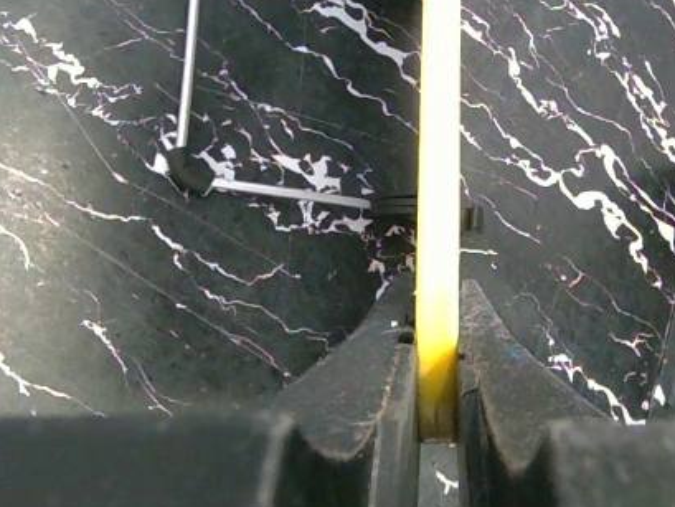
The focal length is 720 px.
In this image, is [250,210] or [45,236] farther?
[250,210]

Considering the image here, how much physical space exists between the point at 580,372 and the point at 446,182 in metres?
0.366

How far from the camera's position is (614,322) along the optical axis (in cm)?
46.0

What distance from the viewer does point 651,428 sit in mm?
32

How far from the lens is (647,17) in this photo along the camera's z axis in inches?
21.95

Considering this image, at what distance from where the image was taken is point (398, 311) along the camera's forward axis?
117 millimetres

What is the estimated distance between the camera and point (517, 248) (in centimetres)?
43.3

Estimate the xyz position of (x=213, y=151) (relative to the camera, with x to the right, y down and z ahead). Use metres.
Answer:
(-0.058, -0.049, 0.352)

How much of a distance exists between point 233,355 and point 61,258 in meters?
0.083

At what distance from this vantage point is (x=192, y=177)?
0.342 meters

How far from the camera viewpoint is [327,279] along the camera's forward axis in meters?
0.367

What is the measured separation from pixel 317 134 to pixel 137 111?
0.297 feet

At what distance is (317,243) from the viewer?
0.368 metres

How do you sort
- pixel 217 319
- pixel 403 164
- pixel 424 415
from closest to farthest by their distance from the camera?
pixel 424 415 < pixel 217 319 < pixel 403 164

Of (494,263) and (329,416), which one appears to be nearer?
(329,416)

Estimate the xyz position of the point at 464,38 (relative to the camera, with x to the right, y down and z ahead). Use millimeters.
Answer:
(83, -140, 450)

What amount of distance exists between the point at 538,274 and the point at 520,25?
0.178m

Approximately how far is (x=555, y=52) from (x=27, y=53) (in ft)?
1.112

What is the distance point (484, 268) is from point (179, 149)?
7.32 inches

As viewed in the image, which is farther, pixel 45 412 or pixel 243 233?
pixel 243 233

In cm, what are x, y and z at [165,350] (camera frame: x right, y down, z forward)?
(-7.2, 4.1, 32.4)

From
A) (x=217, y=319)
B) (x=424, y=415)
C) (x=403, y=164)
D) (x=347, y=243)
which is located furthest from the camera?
(x=403, y=164)

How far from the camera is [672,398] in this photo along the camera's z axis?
47.2cm
